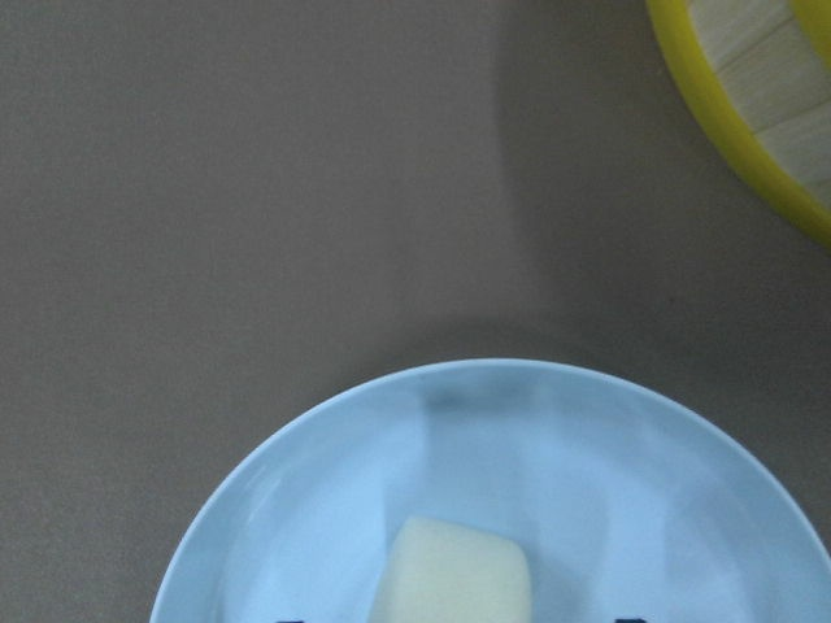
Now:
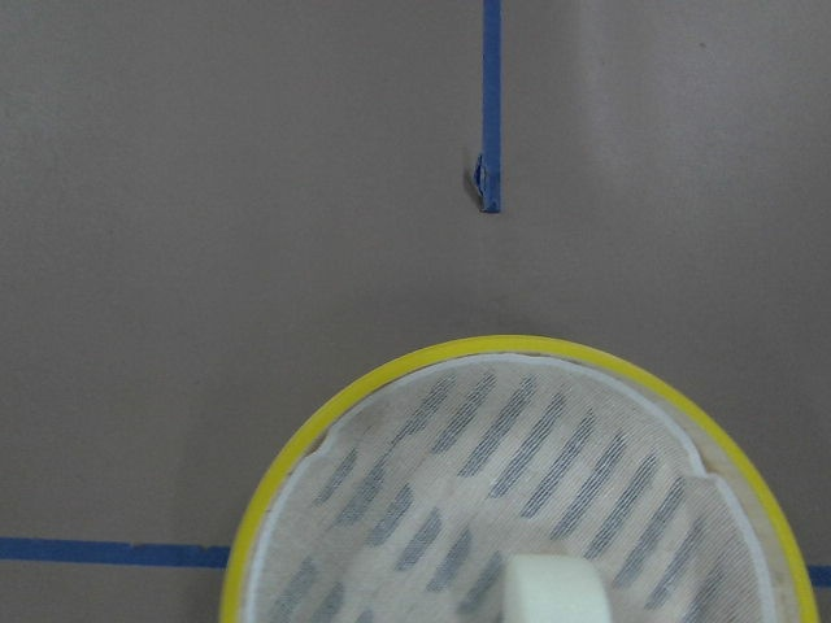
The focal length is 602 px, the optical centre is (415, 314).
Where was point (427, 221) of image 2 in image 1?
out of view
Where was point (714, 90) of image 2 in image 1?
out of view
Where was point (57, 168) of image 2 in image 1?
out of view
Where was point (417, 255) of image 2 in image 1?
out of view
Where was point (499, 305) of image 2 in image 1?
out of view
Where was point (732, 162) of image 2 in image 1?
out of view
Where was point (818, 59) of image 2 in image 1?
out of view
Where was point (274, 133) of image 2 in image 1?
out of view
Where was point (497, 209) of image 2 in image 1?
out of view
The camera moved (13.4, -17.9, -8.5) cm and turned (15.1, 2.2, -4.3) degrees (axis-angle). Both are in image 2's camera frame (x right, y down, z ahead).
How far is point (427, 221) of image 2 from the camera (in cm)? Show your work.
In image 1: out of view, so can't triangulate
Estimated depth ≈ 31.4 cm
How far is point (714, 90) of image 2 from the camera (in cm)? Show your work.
In image 1: out of view, so can't triangulate
Estimated depth ≈ 33.3 cm
